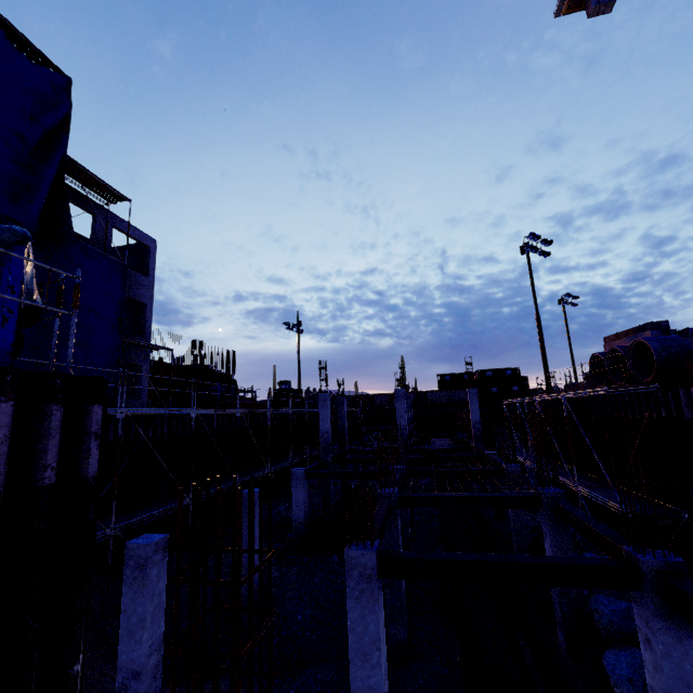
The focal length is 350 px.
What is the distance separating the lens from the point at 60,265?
15.4m

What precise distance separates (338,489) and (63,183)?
26743mm

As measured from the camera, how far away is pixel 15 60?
46.4ft

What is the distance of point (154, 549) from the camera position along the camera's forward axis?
7.73 m

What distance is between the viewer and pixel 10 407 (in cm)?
346

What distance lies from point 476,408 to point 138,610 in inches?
894

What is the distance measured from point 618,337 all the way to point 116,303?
28579 millimetres

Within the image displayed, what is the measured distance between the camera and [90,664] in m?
8.69

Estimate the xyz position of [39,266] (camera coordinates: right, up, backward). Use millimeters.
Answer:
(-12901, 3345, -14562)

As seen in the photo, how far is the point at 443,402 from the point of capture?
51.7 m

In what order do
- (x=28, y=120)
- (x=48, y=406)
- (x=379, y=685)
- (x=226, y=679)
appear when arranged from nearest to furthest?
(x=48, y=406), (x=379, y=685), (x=226, y=679), (x=28, y=120)

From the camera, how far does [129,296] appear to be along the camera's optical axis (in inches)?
836

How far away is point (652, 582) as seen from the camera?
560 centimetres

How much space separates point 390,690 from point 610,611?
6.25 m

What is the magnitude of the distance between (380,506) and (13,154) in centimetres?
1920

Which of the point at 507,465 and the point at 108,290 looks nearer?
the point at 507,465

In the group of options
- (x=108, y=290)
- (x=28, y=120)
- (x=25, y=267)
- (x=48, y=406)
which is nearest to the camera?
(x=48, y=406)

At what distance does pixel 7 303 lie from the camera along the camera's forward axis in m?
4.11

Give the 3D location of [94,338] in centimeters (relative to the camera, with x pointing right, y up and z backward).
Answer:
(-1219, 39, -1678)

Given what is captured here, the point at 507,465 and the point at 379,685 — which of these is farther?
the point at 507,465

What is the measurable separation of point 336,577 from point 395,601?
12.6ft

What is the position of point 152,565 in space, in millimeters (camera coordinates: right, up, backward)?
(-4279, -4828, -7629)

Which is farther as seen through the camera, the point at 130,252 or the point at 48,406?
the point at 130,252
